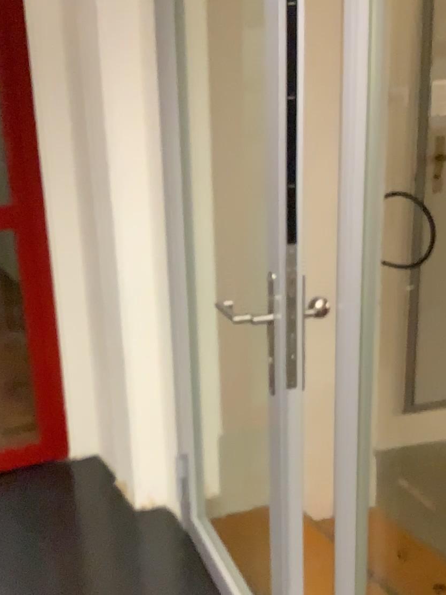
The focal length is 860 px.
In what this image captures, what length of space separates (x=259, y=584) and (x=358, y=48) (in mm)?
1630

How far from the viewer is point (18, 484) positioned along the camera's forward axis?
339 cm

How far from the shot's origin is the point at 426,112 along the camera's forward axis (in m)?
3.59

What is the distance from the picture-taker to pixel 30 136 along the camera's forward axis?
3.23m

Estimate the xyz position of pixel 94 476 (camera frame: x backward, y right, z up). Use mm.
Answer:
(-3450, -521, -730)

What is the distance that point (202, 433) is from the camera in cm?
303

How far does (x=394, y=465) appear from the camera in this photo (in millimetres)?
4017

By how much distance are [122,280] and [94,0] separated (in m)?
0.89

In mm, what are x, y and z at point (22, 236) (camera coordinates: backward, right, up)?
(-3327, -778, 237)

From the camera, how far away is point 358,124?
1730 millimetres

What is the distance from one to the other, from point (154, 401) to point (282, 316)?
1182 mm

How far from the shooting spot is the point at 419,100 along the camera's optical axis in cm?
358

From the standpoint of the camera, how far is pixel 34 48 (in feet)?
10.5

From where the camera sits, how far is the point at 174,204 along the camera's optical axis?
8.81ft

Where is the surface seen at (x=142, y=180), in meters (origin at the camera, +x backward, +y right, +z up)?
(-2.75, -0.26, 0.37)

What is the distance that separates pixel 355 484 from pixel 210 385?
1122 mm
